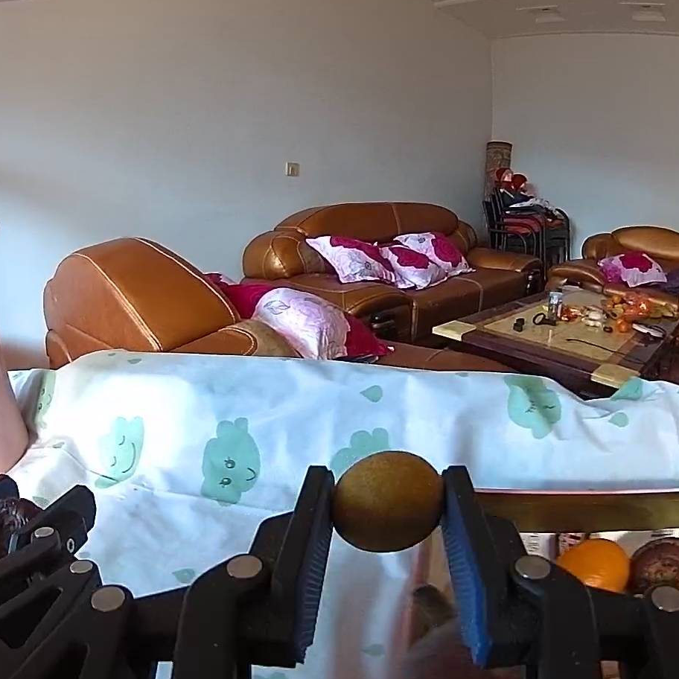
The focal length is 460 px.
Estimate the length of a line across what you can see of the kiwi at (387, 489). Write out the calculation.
Real span: about 2.6 cm
Endpoints: (387, 451), (387, 552)
Span in the image = 552 - 451 = 101 px
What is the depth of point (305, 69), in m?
2.570
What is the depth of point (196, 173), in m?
2.248
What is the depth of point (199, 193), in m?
2.296
